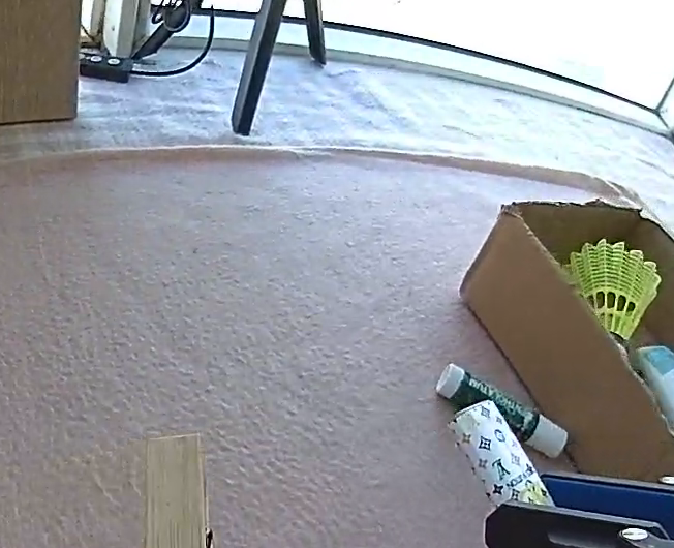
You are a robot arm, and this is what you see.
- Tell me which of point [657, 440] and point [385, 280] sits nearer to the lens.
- point [657, 440]
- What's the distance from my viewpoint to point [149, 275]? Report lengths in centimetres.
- 29.8 centimeters
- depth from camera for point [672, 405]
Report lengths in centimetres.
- 32.8 centimeters
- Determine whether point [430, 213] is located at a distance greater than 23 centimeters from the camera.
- yes
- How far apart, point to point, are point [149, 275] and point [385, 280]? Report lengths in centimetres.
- 13.1 centimeters
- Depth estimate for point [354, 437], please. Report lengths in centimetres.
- 26.6 centimeters
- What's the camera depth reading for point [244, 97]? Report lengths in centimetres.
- 43.3 centimeters
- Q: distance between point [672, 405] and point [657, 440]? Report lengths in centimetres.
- 8.7 centimeters
